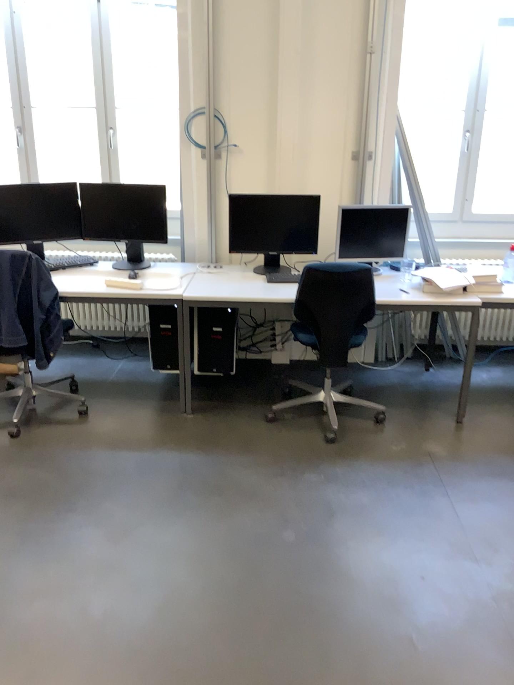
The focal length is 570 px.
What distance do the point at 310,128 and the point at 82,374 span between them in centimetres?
219

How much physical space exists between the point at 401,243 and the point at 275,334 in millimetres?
1070

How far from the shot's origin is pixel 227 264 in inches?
150

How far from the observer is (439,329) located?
3.93m

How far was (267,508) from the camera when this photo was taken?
249cm

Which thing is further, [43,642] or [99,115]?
[99,115]

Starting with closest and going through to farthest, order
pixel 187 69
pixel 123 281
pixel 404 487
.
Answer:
pixel 404 487, pixel 123 281, pixel 187 69

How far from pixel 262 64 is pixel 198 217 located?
3.37 feet

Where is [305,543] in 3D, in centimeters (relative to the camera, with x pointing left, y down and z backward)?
(-20, 83, -229)

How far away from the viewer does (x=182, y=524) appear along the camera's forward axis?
7.82ft

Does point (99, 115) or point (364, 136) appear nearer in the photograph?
point (364, 136)

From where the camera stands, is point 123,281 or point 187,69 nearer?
point 123,281

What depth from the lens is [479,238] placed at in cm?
427

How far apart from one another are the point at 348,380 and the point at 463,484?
1.19 m

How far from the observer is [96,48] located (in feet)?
13.4

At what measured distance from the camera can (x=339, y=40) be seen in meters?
3.44

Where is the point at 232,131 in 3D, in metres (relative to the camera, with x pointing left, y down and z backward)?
(0.15, -1.31, -3.67)

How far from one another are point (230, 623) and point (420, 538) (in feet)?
2.86

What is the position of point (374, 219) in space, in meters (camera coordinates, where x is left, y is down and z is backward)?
(-0.73, -0.71, -3.52)

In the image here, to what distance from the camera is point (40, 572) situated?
2111mm

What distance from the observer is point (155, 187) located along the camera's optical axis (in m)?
3.56

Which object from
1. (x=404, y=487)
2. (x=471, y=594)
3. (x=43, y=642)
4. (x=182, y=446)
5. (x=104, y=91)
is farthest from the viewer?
(x=104, y=91)

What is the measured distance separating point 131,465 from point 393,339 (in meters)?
2.19
